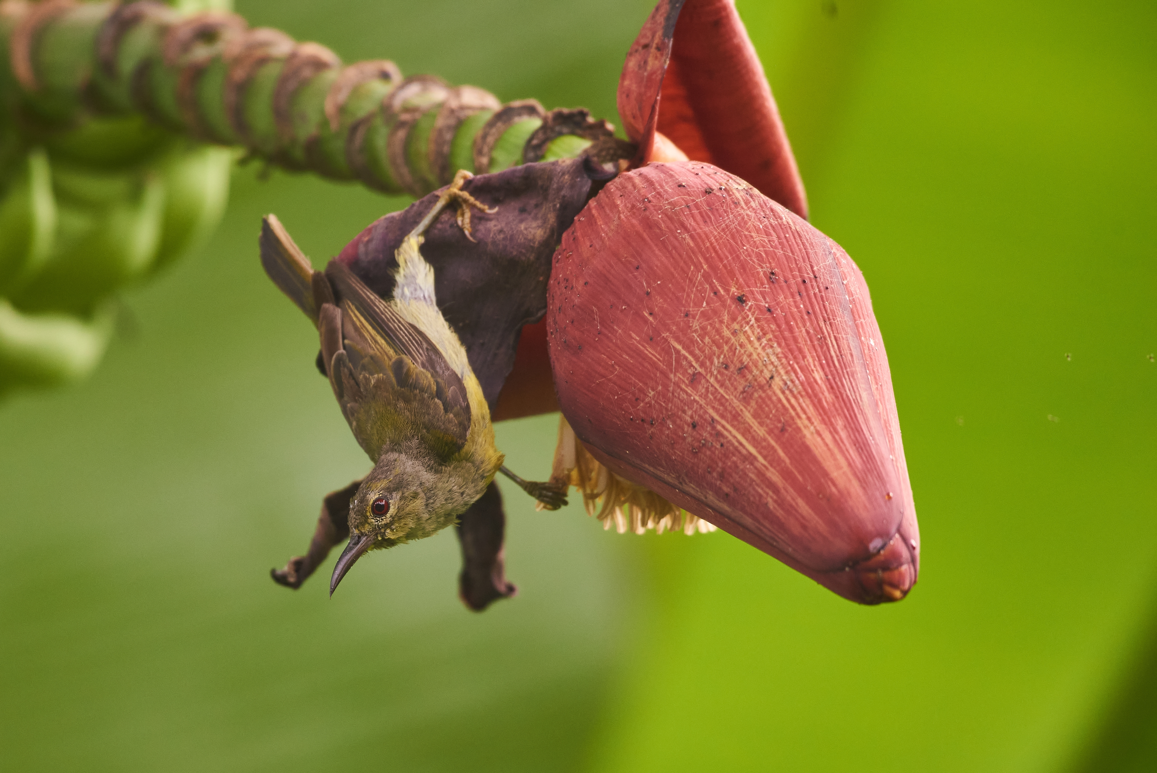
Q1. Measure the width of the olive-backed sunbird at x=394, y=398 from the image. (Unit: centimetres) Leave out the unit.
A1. 3.7

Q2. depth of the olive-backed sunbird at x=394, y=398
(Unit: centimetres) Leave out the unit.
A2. 33.3

